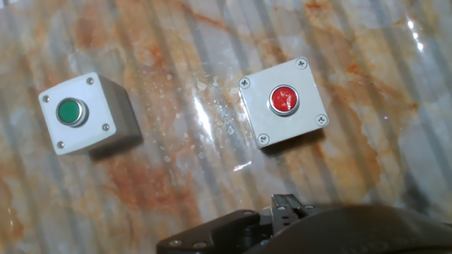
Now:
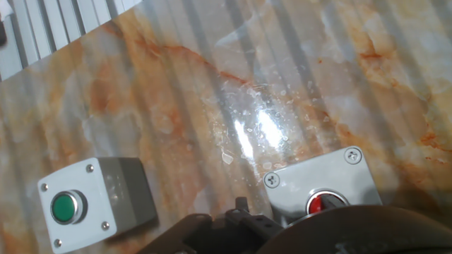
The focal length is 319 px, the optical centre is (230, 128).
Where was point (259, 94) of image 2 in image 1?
[228, 33]
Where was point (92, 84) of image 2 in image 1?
[77, 22]
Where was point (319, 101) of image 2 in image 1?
[275, 40]
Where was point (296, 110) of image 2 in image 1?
[258, 47]
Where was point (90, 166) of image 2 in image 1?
[90, 80]
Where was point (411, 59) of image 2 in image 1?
[341, 9]
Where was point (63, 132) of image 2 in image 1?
[49, 65]
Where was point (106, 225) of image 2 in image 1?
[106, 127]
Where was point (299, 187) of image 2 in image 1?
[264, 85]
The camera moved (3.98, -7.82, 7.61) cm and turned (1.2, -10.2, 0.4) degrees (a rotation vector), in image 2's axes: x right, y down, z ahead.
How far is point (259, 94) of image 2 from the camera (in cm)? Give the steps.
Match in image 1: (228, 33)
Lens distortion: small
Without the rotation = (228, 33) rotated by (-1.2, 10.2, -0.4) degrees = (285, 39)
Parallax in y = 39 - 94 = -55 px
Pixels from centre = 39 - 128 = -89 px
Depth = (focal length · move down - pixels from centre · move ahead) / parallax = (319 · (-7.82) - (-89) · 7.61) / (-55) = (-2494.58 - (-677.29)) / (-55) = -1817.29 / (-55) = 33.0 cm
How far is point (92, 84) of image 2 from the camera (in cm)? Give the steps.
Match in image 1: (77, 22)
Lens distortion: small
Without the rotation = (77, 22) rotated by (-1.2, 10.2, -0.4) degrees = (142, 37)
Parallax in x = 142 - 92 = 50 px
Pixels from centre = 142 - 230 = -88 px
Depth = (focal length · move right - pixels from centre · move ahead) / parallax = (319 · 3.98 - (-88) · 7.61) / 50 = (1269.62 - (-669.68)) / 50 = 1939.3 / 50 = 38.8 cm
